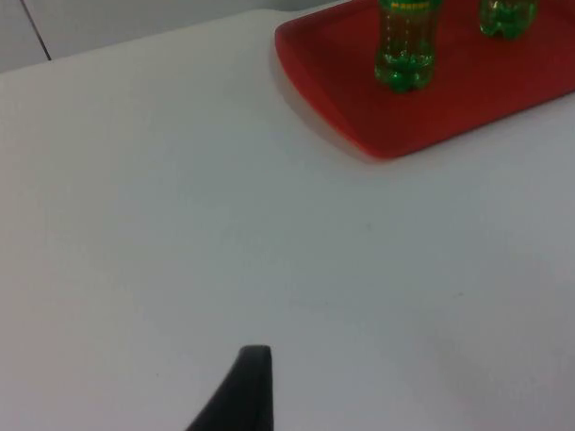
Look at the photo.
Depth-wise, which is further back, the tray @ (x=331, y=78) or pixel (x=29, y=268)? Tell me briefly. The tray @ (x=331, y=78), it's more distant.
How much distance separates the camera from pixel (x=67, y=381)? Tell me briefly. About 43.4 cm.
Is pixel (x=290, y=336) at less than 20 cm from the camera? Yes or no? no
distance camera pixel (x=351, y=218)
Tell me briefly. Around 51.4 cm.
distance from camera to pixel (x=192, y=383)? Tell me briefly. Somewhere near 42.4 cm.
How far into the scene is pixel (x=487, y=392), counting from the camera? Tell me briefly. The camera is 40.2 cm from pixel (x=487, y=392).
